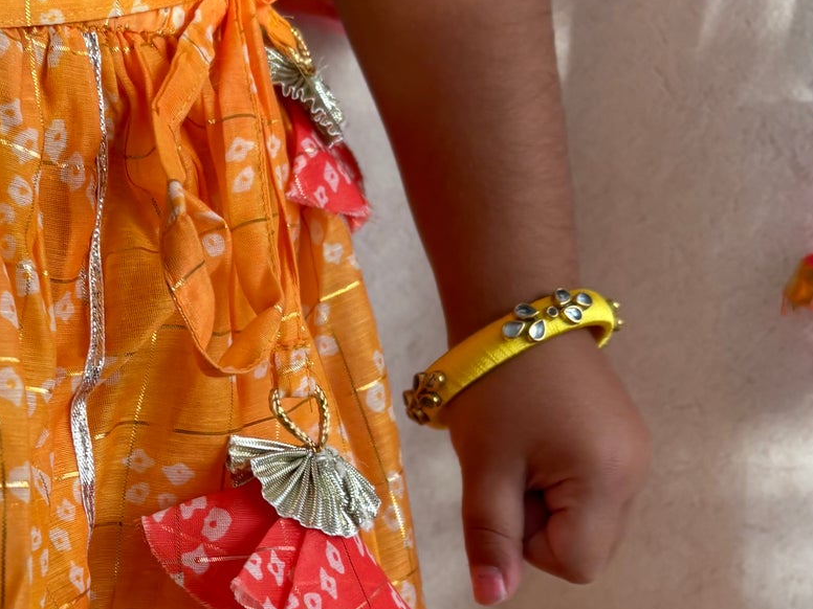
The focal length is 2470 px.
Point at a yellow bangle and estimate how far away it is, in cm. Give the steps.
Pixel: (507, 346)
Edges: (407, 401), (605, 296)
Size in the image = sqrt((605 - 407)^2 + (401 - 296)^2) = 224 px
True size ≈ 5.0 cm
Distance = focal length * true size / size in the image = 2470 * 5.0 / 224 = 55.1 cm
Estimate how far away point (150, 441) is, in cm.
51.7
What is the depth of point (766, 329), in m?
0.644
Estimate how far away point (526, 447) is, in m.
0.550
